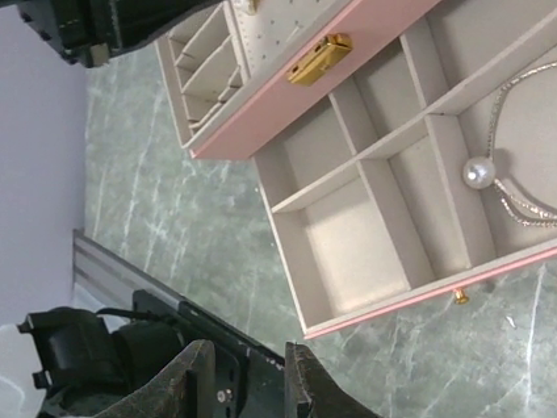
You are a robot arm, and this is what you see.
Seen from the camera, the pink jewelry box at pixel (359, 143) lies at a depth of 31.4 cm.
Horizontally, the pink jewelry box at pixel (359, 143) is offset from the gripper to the right.
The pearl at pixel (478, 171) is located 17.3 cm from the end effector's fingertips.
